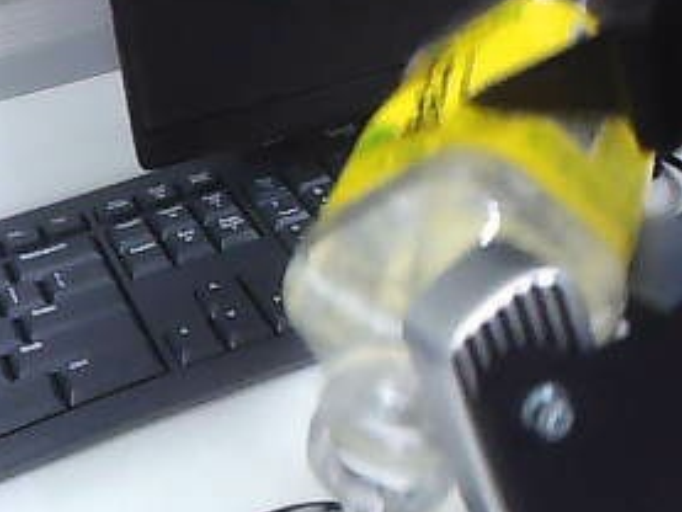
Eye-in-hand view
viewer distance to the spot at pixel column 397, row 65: 418 mm
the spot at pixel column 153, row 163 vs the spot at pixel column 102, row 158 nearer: the spot at pixel column 153, row 163
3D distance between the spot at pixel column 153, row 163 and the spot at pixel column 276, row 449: 113 mm
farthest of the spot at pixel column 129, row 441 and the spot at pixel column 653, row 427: the spot at pixel column 129, row 441
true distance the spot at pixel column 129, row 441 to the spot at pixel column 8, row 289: 85 mm
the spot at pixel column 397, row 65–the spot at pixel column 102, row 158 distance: 150 mm
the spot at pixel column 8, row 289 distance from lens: 437 mm
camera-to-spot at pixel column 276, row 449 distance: 400 mm
